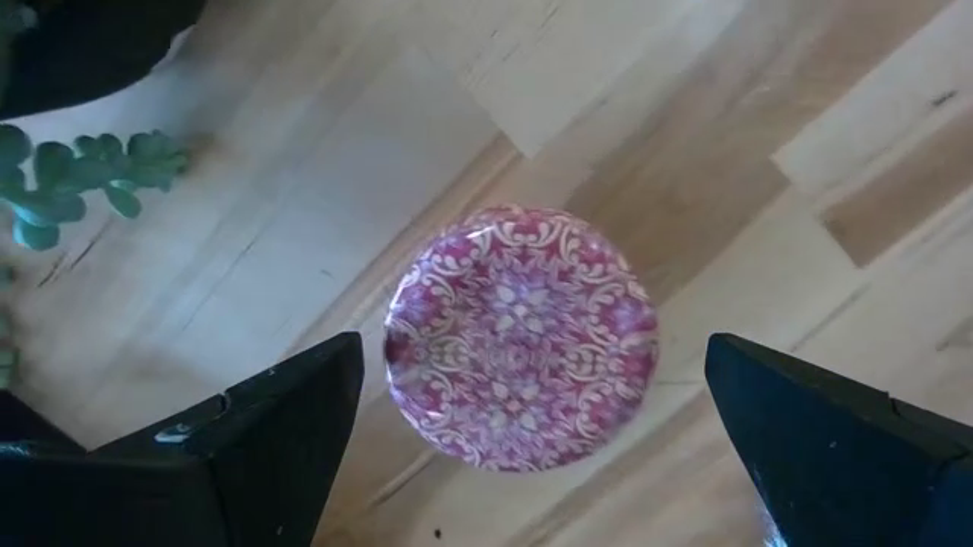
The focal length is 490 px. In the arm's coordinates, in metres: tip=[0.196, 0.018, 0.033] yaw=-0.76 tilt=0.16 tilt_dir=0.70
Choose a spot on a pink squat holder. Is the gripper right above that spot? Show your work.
Pink squat holder: pixel (522, 338)
Going straight down, the gripper lands at: (535, 362)
Error right in the picture ≈ -0.003 m
Error up in the picture ≈ 0.006 m
Picture right, in the arm's axes = (cos(yaw), sin(yaw)) = (cos(-0.76), sin(-0.76)) = (0.725, -0.689)
Picture up, in the arm's axes = (-sin(yaw), cos(yaw)) = (0.689, 0.725)
Move = error right × picture right + error up × picture up = -0.003 × (0.725, -0.689) + 0.006 × (0.689, 0.725) = (0.002, 0.006) m
New position = tip + move = (0.196, 0.018) + (0.002, 0.006) = (0.198, 0.024) m
Length of the move = √(0.002² + 0.006²) = 0.006 m
Lined up (within 0.02 m)? 0.006 < 0.02, so yes
